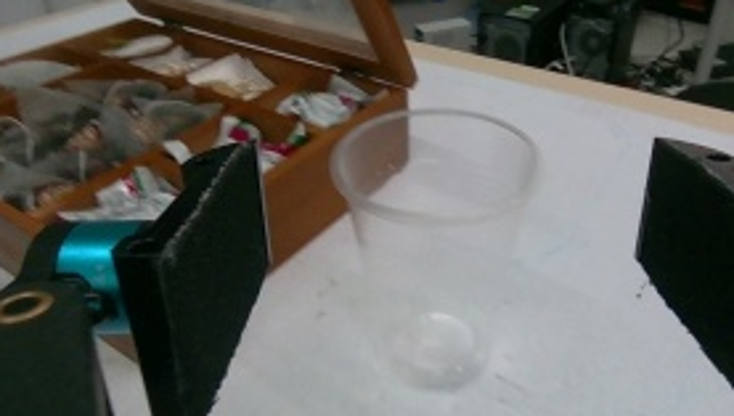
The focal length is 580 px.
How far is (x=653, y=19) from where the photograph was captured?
8.338 ft

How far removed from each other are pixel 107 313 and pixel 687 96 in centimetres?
103.8

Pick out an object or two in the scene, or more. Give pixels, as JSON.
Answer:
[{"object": "clear plastic cup", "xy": [438, 210]}]

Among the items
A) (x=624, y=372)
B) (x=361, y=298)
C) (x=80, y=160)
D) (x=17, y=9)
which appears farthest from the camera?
(x=17, y=9)

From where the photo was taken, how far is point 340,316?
262 millimetres

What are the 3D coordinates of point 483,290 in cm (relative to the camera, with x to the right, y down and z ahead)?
(4.0, 2.8, 19.4)

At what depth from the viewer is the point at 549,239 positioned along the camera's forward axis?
29.7cm

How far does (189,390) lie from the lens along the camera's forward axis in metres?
0.08

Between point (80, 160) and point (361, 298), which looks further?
point (80, 160)

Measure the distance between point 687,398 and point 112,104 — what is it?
0.31 m

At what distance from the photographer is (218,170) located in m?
0.10

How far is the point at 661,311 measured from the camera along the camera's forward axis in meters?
0.25

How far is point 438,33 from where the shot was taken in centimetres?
206.7

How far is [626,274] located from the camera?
0.894ft

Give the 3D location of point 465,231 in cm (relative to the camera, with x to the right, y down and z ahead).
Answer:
(2.9, 0.7, 17.0)

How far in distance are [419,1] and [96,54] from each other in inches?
107.05

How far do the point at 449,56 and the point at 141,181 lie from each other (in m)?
0.36

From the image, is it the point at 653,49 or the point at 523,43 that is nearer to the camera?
the point at 523,43
